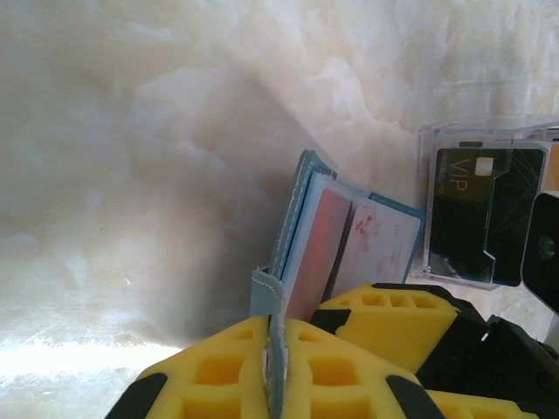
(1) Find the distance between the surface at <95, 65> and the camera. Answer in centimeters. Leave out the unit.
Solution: 10.1
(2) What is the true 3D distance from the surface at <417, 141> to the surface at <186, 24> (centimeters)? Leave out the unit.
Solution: 15.6
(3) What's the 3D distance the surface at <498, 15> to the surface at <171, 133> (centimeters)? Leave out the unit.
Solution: 25.8
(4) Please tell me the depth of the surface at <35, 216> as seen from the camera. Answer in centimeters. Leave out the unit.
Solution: 9.9
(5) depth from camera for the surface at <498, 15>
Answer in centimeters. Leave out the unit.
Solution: 24.3
